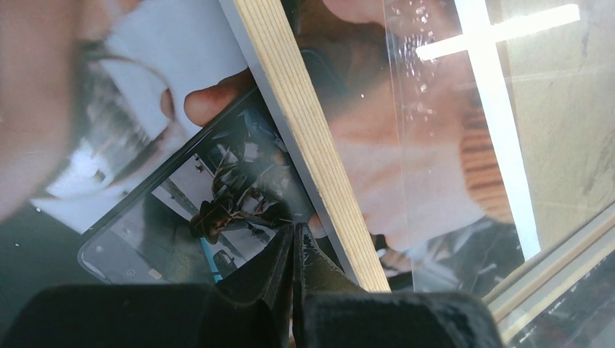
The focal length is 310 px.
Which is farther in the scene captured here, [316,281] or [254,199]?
[254,199]

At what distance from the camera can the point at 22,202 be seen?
0.367 ft

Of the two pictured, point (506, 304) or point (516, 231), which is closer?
point (516, 231)

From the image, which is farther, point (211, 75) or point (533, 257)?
point (533, 257)

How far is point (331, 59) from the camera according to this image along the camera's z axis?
13.9cm

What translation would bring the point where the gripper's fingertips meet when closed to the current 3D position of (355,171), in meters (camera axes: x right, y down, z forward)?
(0.030, -0.028, 0.015)

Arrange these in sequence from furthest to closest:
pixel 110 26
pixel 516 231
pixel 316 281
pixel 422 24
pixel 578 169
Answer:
pixel 578 169
pixel 516 231
pixel 422 24
pixel 110 26
pixel 316 281

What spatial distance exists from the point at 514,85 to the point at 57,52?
9.11 inches

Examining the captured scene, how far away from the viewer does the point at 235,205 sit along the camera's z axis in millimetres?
144

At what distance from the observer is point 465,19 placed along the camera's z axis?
6.26 inches

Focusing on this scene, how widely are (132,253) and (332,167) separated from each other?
0.094 metres

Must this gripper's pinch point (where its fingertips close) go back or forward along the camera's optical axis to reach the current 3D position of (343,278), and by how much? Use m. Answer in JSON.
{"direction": "back", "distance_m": 0.065}

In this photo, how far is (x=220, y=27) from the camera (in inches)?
4.67

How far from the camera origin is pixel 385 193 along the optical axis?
0.176 m

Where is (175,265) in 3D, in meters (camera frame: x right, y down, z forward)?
(-0.063, 0.041, 0.142)

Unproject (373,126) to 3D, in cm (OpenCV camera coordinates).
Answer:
(3.1, -2.6, 15.9)

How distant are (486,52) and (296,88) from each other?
121 mm

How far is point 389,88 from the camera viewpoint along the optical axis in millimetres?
155

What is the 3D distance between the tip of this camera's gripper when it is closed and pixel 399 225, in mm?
73

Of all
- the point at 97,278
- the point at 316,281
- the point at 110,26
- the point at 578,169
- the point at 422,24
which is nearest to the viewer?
the point at 316,281

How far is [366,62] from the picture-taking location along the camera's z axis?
0.146m

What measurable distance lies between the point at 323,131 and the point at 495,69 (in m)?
0.121

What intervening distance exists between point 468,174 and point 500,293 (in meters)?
0.128

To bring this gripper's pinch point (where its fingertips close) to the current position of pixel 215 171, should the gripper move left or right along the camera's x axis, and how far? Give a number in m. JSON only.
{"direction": "left", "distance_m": 0.034}

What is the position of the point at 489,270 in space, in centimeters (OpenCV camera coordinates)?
(13.6, 7.2, 23.7)

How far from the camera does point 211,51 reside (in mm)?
120

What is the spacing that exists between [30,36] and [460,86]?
18.7cm
